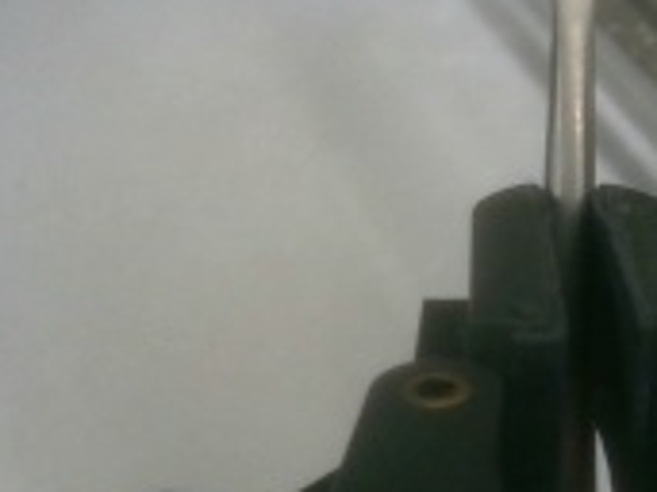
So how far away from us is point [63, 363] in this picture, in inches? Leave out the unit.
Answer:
9.2
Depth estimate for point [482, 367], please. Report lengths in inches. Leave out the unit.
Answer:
2.9
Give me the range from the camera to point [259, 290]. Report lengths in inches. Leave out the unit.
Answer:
8.8
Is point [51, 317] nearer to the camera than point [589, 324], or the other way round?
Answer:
point [589, 324]
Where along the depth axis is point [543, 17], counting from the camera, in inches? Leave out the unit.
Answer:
9.0
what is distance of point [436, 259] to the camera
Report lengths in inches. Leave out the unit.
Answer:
8.4
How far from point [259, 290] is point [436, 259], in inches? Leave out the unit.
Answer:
1.8
